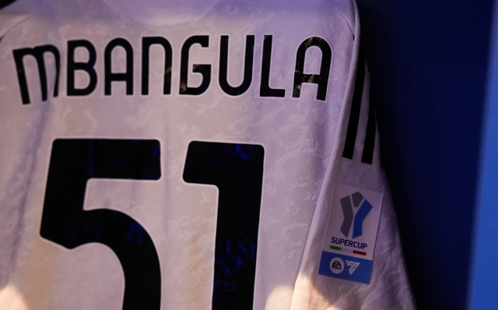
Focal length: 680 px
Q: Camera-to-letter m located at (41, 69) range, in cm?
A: Depth: 65.7cm.
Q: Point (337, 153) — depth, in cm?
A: 61.3cm from the camera.
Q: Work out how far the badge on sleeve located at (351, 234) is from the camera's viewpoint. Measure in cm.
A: The depth is 62.5cm.
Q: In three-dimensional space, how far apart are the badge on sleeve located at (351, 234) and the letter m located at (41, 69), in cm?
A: Around 33.5cm, point to point.
